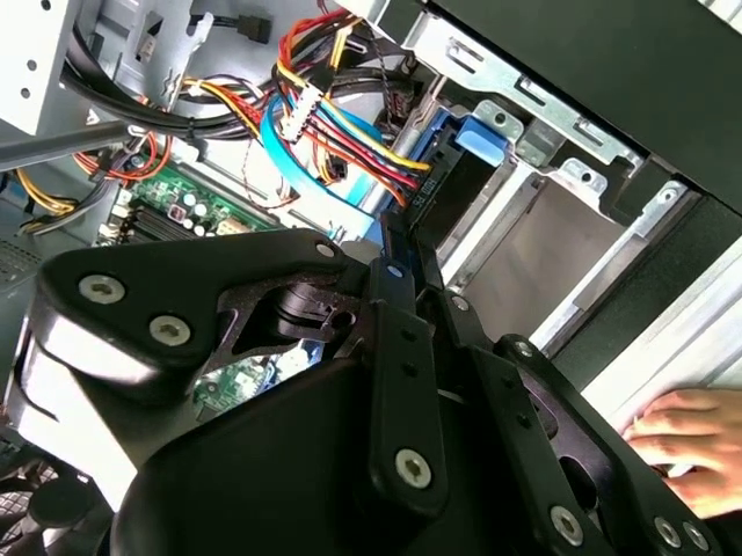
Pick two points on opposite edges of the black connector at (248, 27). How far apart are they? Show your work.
True size ≈ 2.1 cm
Opposite edges: (236, 24), (270, 33)
Size in the image = sqrt((270 - 236)^2 + (33 - 24)^2) = 35 px
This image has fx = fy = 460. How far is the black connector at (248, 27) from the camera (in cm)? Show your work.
Depth = focal length * true size / size in the image = 460 * 2.1 / 35 = 27.6 cm
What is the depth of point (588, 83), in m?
0.130
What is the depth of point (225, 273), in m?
0.088
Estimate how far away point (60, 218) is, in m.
0.311
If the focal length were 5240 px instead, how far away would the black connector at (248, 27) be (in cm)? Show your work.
Depth = focal length * true size / size in the image = 5240 * 2.1 / 35 = 314.4 cm
